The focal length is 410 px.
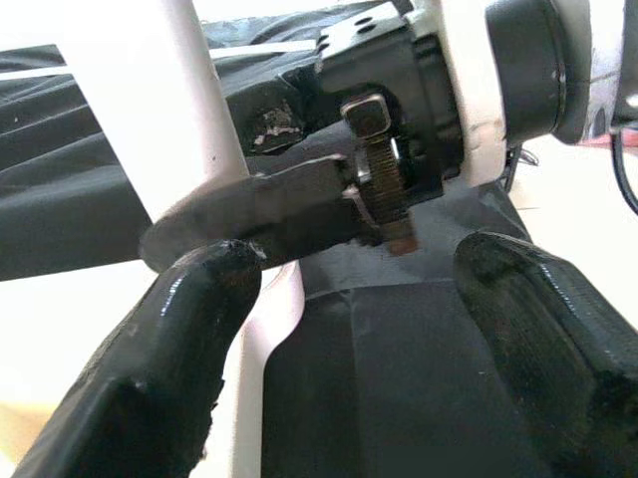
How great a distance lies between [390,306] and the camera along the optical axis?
0.848 ft

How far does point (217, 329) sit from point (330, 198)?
0.182ft

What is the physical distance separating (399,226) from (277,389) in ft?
0.498

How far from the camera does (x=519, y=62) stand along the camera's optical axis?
0.339 feet

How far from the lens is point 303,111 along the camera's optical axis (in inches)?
6.14

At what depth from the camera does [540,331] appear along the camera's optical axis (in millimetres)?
67

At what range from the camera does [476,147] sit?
0.113 meters

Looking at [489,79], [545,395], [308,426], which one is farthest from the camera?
[308,426]

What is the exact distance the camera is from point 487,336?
0.281 ft

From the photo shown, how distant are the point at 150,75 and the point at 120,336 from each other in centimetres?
11.0

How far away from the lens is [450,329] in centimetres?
23.8

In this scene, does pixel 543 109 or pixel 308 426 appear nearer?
pixel 543 109

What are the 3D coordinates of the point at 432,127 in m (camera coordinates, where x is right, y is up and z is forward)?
(0.028, 0.030, 0.106)

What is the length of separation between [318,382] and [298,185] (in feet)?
0.488

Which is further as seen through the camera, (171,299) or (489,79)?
(489,79)

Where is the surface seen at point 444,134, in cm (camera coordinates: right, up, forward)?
(3.2, 2.8, 10.8)

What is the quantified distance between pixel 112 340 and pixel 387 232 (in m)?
0.080

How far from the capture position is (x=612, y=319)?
62 mm

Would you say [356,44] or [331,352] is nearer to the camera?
[356,44]

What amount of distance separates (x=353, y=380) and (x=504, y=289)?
0.548 ft

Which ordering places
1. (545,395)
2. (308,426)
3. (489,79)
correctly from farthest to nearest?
(308,426) > (489,79) > (545,395)

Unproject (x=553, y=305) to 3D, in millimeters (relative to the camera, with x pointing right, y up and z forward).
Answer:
(37, -10, 66)

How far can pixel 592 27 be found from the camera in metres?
0.095
